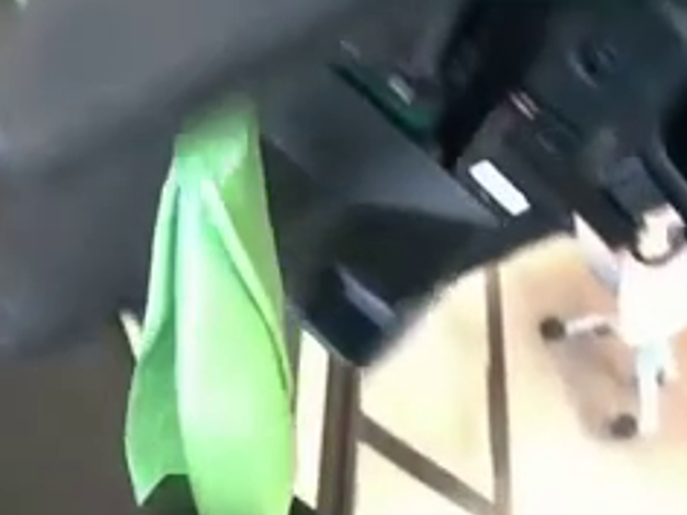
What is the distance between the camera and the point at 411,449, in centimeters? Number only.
190.0
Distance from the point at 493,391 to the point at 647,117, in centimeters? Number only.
216.2
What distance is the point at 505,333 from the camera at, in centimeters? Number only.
242.5
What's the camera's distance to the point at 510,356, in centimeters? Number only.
240.0
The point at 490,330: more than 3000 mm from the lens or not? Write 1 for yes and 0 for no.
0
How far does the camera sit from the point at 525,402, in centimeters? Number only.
236.7
